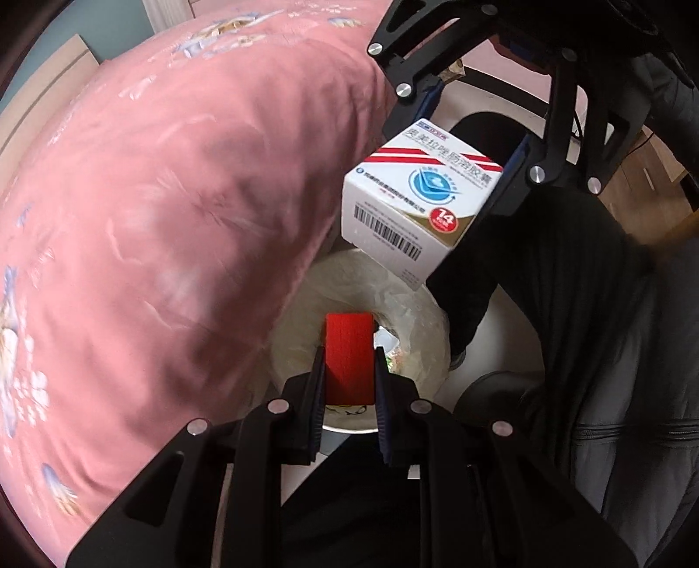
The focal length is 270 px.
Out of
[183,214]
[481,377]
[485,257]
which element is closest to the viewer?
[183,214]

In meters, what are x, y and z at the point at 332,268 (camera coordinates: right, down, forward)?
(-0.030, -0.033, 0.394)

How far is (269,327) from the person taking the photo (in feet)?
0.748

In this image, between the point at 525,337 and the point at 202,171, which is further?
the point at 525,337

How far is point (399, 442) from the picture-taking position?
0.222 ft

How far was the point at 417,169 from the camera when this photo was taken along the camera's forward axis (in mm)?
86

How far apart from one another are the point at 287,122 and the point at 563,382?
1.146 feet

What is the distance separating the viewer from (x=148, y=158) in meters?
0.131

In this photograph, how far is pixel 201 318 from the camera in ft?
0.499

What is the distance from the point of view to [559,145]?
0.071 meters

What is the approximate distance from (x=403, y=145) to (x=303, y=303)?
344mm

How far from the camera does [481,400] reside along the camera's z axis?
48.7cm

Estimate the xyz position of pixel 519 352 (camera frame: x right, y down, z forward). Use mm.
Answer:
(440, 162, 595)

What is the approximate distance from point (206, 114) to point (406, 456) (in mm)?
235

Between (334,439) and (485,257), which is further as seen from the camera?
(334,439)

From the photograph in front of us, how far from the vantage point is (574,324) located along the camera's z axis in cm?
18.8

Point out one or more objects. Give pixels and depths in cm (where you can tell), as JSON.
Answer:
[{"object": "clear bag", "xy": [306, 315]}, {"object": "pink flowered quilt", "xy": [153, 219], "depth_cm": 13.0}, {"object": "box", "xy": [415, 197], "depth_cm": 8.2}, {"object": "red block", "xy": [350, 356], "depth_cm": 10.6}]

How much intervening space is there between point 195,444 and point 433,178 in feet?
0.367
